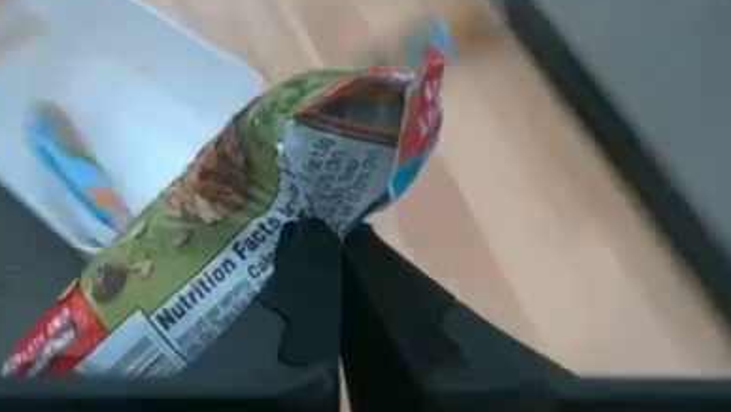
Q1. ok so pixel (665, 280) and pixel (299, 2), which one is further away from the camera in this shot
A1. Pixel (299, 2) lies farther out.

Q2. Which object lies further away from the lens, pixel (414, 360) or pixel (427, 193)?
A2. pixel (427, 193)

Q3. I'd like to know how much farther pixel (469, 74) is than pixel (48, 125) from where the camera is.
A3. I'd say 3 inches.

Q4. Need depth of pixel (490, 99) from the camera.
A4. I'd estimate 18 inches.

